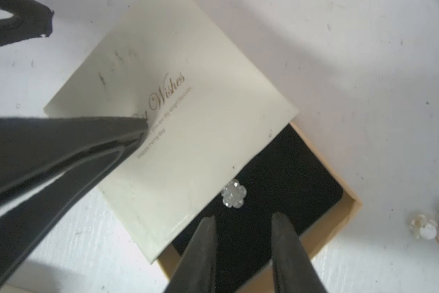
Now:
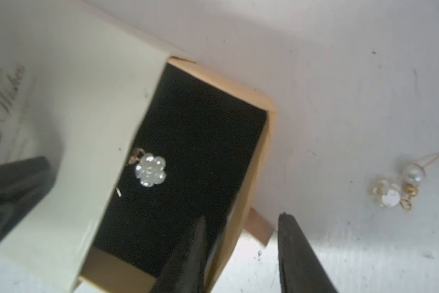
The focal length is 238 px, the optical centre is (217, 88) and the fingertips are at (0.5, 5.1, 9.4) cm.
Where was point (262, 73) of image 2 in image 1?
[327, 101]
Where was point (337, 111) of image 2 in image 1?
[388, 146]
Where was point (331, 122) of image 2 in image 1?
[381, 154]
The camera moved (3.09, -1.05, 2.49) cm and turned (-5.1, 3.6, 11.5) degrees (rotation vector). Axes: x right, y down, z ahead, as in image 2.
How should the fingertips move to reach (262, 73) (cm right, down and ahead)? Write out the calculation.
Same point in image 1: (327, 101)
Lens distortion: small
With the camera's turn undone = (327, 101) rotated by (5.1, -3.6, -11.5) degrees = (308, 60)
Shift in x = 308 - 262 = 46 px
Pixels from centre = 308 - 217 = 91 px
Depth = (focal length * move right - pixels from centre * move ahead) / shift = (238 * 3.09 - 91 * 2.49) / 46 = (735.42 - 226.59) / 46 = 508.83 / 46 = 11.1 cm
Right of the camera = (x - centre x) * depth / focal length = (262 - 217) * 11.1 / 238 = 2.1 cm
Down from the camera = (y - centre y) * depth / focal length = (73 - 88) * 11.1 / 238 = -0.7 cm
Offset = (right, down, depth) - fingertips = (2.1, -0.7, 11.1) - (0.5, 5.1, 9.4) = (1.6, -5.8, 1.7) cm
Would closing now pinch that exact spot? no
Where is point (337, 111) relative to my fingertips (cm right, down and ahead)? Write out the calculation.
Same point in image 1: (388, 146)
Lens distortion: small
With the camera's turn undone = (388, 146) rotated by (5.1, -3.6, -11.5) degrees = (370, 90)
Shift in x = 370 - 337 = 33 px
Pixels from centre = 370 - 217 = 153 px
Depth = (focal length * move right - pixels from centre * move ahead) / shift = (238 * 3.09 - 153 * 2.49) / 33 = (735.42 - 380.97) / 33 = 354.45 / 33 = 10.7 cm
Right of the camera = (x - centre x) * depth / focal length = (337 - 217) * 10.7 / 238 = 5.4 cm
Down from the camera = (y - centre y) * depth / focal length = (111 - 88) * 10.7 / 238 = 1.0 cm
Offset = (right, down, depth) - fingertips = (5.4, 1.0, 10.7) - (0.5, 5.1, 9.4) = (4.9, -4.1, 1.3) cm
Would closing now pinch that exact spot? no
